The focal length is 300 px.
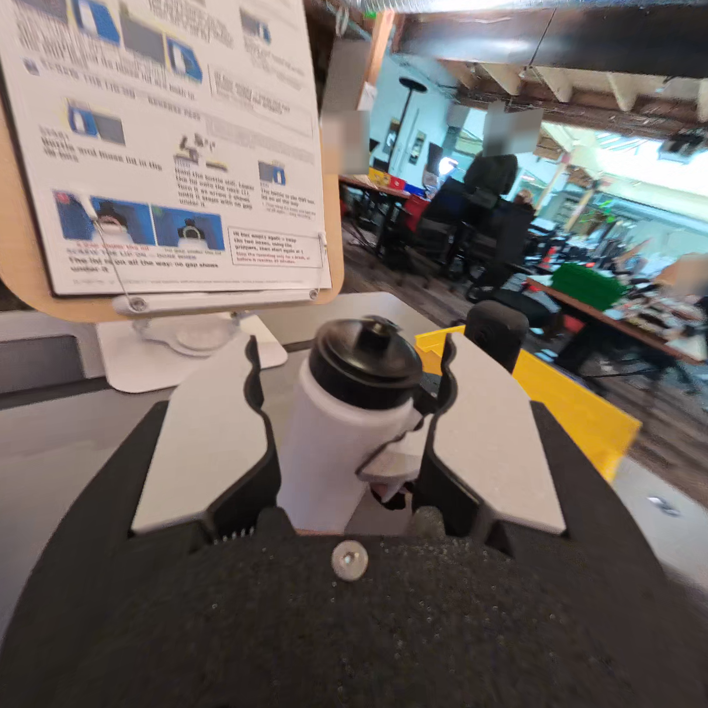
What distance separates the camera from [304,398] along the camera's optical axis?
16.9 cm

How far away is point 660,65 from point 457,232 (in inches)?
88.72

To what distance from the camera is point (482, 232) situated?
3243 mm

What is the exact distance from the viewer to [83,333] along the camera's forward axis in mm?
393

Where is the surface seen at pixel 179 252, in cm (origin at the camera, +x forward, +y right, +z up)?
(29.0, -17.1, 9.9)

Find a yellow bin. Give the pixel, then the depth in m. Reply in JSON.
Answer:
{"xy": [567, 406], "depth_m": 0.487}

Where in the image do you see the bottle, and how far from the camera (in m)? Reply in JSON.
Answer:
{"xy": [337, 448], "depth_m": 0.166}

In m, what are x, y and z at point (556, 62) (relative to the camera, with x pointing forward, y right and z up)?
(3.291, 2.249, 3.233)

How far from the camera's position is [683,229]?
15.620 ft

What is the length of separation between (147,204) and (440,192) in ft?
9.189

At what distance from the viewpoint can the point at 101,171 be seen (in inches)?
9.72

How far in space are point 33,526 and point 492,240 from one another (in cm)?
372.9

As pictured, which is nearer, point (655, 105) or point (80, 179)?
point (80, 179)

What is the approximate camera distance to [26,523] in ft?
0.734

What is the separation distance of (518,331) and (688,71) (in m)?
4.624

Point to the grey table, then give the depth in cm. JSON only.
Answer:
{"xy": [57, 440], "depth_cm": 27.7}

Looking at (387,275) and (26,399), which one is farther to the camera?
(387,275)

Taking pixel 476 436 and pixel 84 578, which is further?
pixel 476 436

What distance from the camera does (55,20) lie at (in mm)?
221

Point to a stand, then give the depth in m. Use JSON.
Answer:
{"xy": [168, 153], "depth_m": 0.277}

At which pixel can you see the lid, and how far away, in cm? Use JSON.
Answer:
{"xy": [364, 367], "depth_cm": 14.7}

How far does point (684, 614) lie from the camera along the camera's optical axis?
318mm
